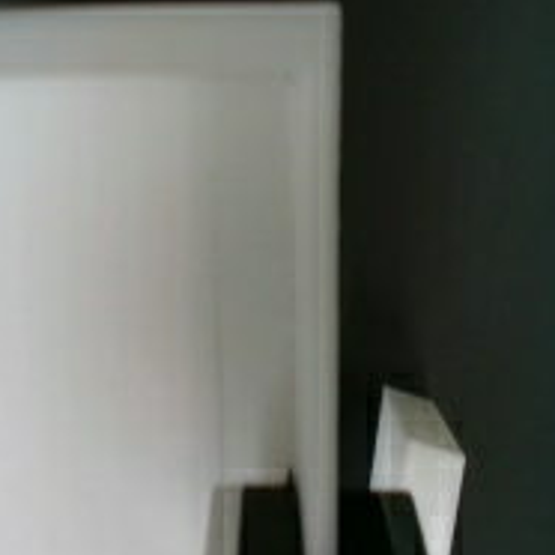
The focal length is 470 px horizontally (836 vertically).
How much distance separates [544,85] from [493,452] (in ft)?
0.280

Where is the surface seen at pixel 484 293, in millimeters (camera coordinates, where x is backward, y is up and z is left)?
(-190, -4, -83)

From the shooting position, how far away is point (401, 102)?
0.178 meters

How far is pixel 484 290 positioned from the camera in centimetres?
19.0

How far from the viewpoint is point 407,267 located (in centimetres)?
18.7

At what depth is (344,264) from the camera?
18.5 cm

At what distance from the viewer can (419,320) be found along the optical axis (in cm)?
19.0

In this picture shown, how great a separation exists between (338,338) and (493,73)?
0.268 ft

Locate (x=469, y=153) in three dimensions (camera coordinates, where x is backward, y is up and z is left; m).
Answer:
(-0.183, 0.027, -0.074)

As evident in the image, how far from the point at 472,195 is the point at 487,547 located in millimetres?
87

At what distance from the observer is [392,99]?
0.178 metres

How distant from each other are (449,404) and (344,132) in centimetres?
7.7

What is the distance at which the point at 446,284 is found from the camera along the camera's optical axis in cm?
18.9

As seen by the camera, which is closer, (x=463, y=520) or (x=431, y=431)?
(x=431, y=431)

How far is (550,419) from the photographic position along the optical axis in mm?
199

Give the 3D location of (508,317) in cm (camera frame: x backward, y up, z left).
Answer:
(-19.2, -0.9, -9.4)

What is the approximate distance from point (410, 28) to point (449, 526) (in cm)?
10.3

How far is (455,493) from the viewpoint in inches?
6.64

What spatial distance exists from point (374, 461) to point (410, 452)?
0.102 feet
